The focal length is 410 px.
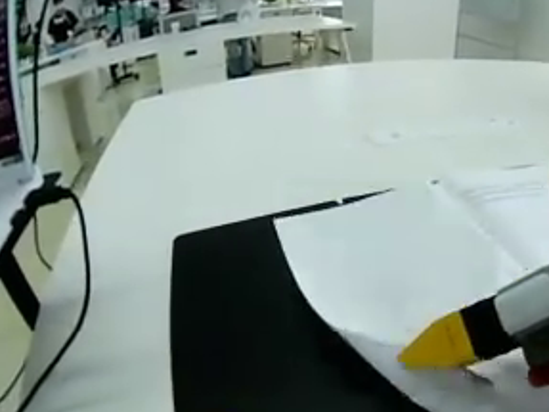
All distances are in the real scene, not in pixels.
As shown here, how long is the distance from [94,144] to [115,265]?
10.560 ft

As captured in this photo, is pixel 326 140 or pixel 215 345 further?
pixel 326 140

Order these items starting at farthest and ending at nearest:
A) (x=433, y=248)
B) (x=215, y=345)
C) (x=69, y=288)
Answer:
(x=69, y=288) > (x=433, y=248) > (x=215, y=345)

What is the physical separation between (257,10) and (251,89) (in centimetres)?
255.2

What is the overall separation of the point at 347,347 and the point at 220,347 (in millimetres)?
95

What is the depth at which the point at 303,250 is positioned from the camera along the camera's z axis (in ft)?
1.24

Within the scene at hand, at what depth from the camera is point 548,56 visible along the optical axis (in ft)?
7.84

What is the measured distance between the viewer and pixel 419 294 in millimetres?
296

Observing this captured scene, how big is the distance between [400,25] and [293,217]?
274.1 cm

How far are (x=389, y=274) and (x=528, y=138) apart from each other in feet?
1.38

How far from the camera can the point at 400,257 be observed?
13.30 inches

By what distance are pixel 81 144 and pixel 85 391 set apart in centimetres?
318.1

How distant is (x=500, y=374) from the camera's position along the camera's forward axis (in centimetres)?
21.5

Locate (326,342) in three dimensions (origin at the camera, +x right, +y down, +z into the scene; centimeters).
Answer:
(3.4, 9.7, 27.8)

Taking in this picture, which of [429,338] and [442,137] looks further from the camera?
[442,137]

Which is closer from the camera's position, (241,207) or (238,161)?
(241,207)

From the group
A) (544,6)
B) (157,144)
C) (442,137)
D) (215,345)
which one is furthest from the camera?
(544,6)

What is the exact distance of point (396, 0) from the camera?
2.56 metres

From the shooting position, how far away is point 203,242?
41.4 cm

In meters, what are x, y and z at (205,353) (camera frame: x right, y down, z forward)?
(-0.057, 0.107, 0.288)

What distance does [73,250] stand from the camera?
0.45 meters

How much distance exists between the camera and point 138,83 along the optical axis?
5.15 meters

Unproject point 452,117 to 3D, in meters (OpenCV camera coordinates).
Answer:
(0.304, -0.161, 0.649)
